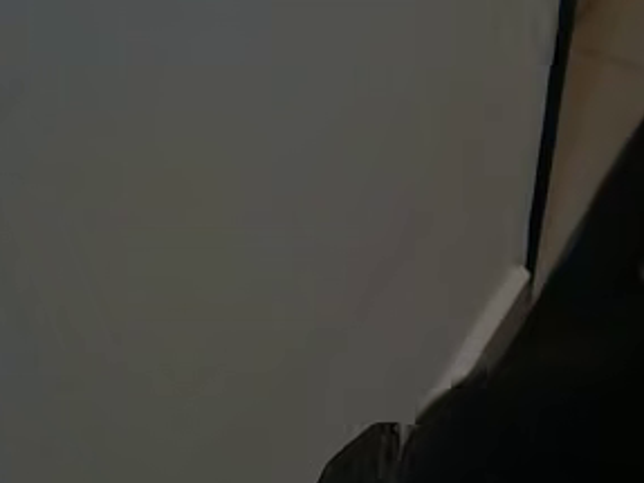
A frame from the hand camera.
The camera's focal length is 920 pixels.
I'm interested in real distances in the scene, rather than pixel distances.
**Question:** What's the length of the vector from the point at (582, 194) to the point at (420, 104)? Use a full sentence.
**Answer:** The vector from the point at (582, 194) to the point at (420, 104) has a length of 57.8 cm.

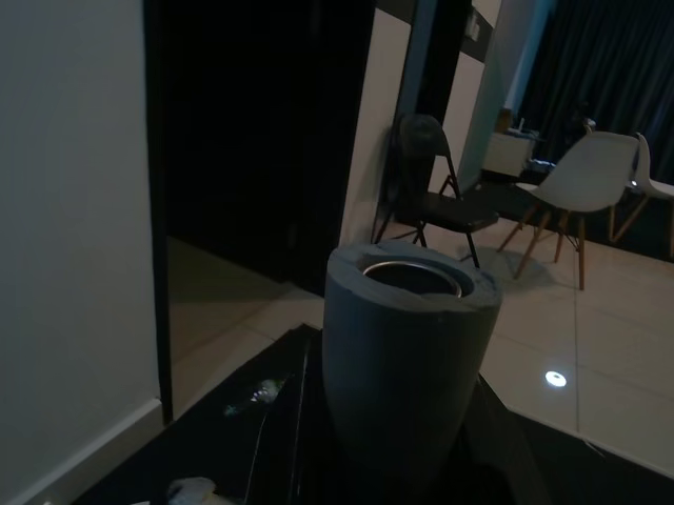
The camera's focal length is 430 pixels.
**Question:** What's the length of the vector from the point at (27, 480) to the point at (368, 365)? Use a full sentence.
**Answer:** The vector from the point at (27, 480) to the point at (368, 365) has a length of 87.4 cm.

